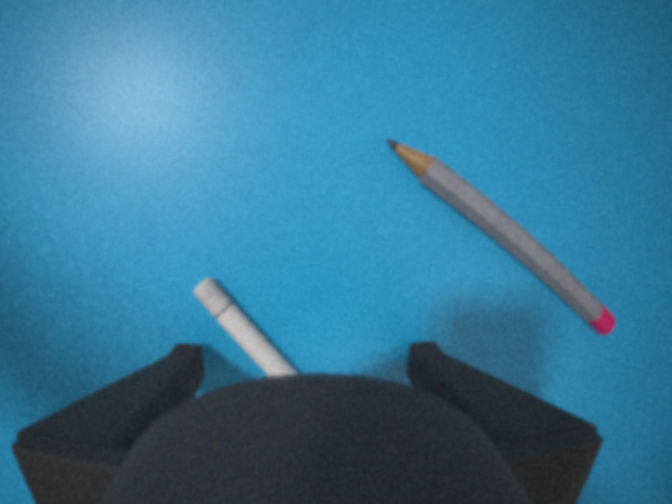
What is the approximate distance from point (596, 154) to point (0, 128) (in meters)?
0.228

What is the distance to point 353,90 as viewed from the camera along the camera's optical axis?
116 millimetres

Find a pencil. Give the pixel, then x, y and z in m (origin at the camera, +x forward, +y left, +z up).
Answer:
(506, 234), at (0.117, -0.055, 0.006)

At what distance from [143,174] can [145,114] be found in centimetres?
2.0

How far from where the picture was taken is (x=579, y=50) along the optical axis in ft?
0.396

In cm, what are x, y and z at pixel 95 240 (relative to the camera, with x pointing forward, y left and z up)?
(11.5, 8.1, 0.5)

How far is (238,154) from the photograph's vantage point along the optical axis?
11.6 cm

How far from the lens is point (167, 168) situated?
114 millimetres

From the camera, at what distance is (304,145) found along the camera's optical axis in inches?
4.62

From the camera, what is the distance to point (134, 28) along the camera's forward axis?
0.107 m

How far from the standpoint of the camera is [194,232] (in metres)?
0.118

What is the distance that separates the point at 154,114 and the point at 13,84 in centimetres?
6.7

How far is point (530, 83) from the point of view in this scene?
4.75 inches

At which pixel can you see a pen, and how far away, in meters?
[241,329], 0.115 meters

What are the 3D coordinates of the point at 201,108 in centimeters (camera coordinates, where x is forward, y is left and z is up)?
(11.3, 4.1, 4.6)

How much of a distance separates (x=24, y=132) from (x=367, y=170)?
12.5 centimetres
